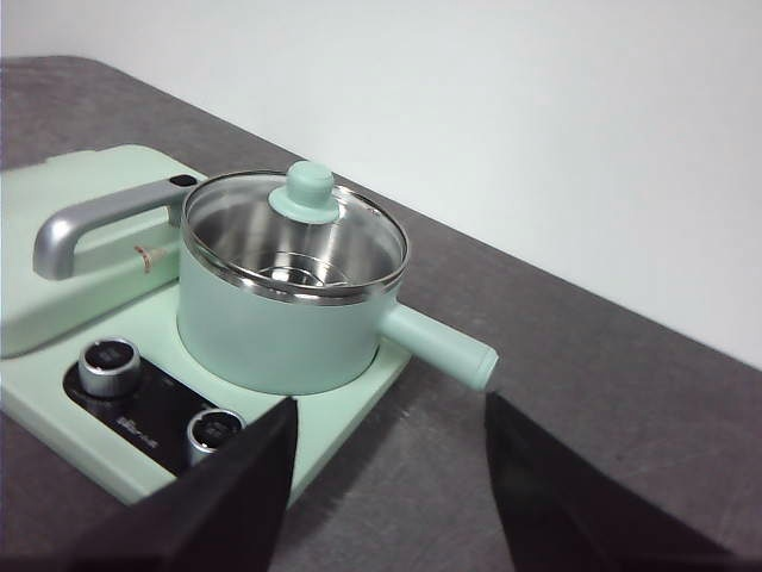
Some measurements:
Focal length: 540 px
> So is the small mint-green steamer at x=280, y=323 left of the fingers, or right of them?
left
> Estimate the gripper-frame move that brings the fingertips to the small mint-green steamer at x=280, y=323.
68 mm to the left; 68 mm down; 192 mm forward
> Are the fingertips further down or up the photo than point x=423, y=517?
up
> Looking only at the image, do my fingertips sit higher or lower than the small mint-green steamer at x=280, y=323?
lower
